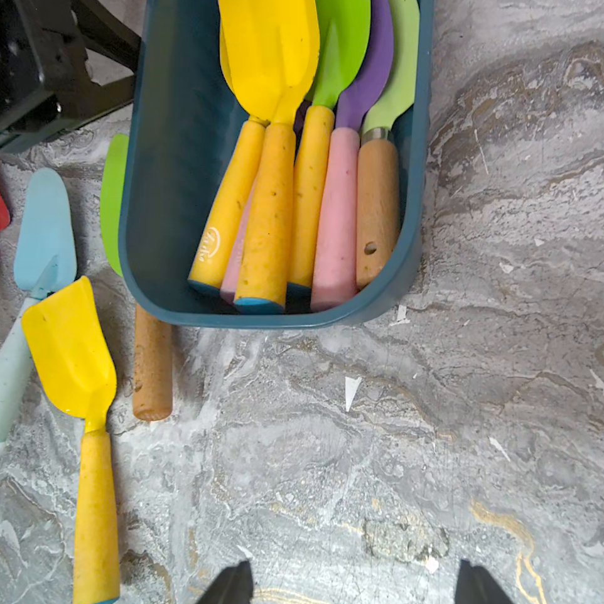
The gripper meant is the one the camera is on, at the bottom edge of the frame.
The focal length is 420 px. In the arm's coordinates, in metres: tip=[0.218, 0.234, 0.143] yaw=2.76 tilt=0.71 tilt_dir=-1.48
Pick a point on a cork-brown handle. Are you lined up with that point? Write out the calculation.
Cork-brown handle: at (378, 153)
Going straight down, the gripper lands at: (451, 493)
Offset right in the image: about -0.026 m
Offset up in the image: about 0.159 m
Image right, in the arm's axes = (cos(yaw), sin(yaw)) = (cos(2.76), sin(2.76)) = (-0.928, 0.372)
Image up, in the arm's axes = (-sin(yaw), cos(yaw)) = (-0.372, -0.928)
Move = offset right * image right + offset up * image up = -0.026 * (-0.928, 0.372) + 0.159 * (-0.372, -0.928) = (-0.035, -0.157) m
New position = tip + move = (0.218, 0.234) + (-0.035, -0.157) = (0.183, 0.077) m
Distance to move = sqrt((-0.035)^2 + (-0.157)^2) = 0.161 m
Lined up (within 0.02 m)? 0.161 >= 0.02, so no
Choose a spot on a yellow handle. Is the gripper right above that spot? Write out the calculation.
Yellow handle: at (98, 577)
Going straight down, the gripper lands at: (451, 493)
Offset right in the image: about -0.207 m
Offset up in the image: about -0.055 m
Image right, in the arm's axes = (cos(yaw), sin(yaw)) = (cos(2.76), sin(2.76)) = (-0.928, 0.372)
Image up, in the arm's axes = (-sin(yaw), cos(yaw)) = (-0.372, -0.928)
Move = offset right * image right + offset up * image up = -0.207 * (-0.928, 0.372) + (-0.055) * (-0.372, -0.928) = (0.213, -0.026) m
New position = tip + move = (0.218, 0.234) + (0.213, -0.026) = (0.431, 0.208) m
Distance to move = sqrt(0.213^2 + (-0.026)^2) = 0.215 m
Lined up (within 0.02 m)? 0.215 >= 0.02, so no
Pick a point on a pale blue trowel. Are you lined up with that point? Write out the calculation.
Pale blue trowel: at (44, 263)
Going straight down, the gripper lands at: (451, 493)
Offset right in the image: about -0.314 m
Offset up in the image: about 0.146 m
Image right, in the arm's axes = (cos(yaw), sin(yaw)) = (cos(2.76), sin(2.76)) = (-0.928, 0.372)
Image up, in the arm's axes = (-sin(yaw), cos(yaw)) = (-0.372, -0.928)
Move = offset right * image right + offset up * image up = -0.314 * (-0.928, 0.372) + 0.146 * (-0.372, -0.928) = (0.237, -0.252) m
New position = tip + move = (0.218, 0.234) + (0.237, -0.252) = (0.455, -0.018) m
Distance to move = sqrt(0.237^2 + (-0.252)^2) = 0.346 m
Lined up (within 0.02 m)? 0.346 >= 0.02, so no
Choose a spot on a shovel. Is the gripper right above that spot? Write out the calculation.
Shovel: at (61, 323)
Going straight down, the gripper lands at: (451, 493)
Offset right in the image: about -0.268 m
Offset up in the image: about 0.095 m
Image right, in the arm's axes = (cos(yaw), sin(yaw)) = (cos(2.76), sin(2.76)) = (-0.928, 0.372)
Image up, in the arm's axes = (-sin(yaw), cos(yaw)) = (-0.372, -0.928)
Move = offset right * image right + offset up * image up = -0.268 * (-0.928, 0.372) + 0.095 * (-0.372, -0.928) = (0.213, -0.188) m
New position = tip + move = (0.218, 0.234) + (0.213, -0.188) = (0.431, 0.046) m
Distance to move = sqrt(0.213^2 + (-0.188)^2) = 0.284 m
Lined up (within 0.02 m)? 0.284 >= 0.02, so no
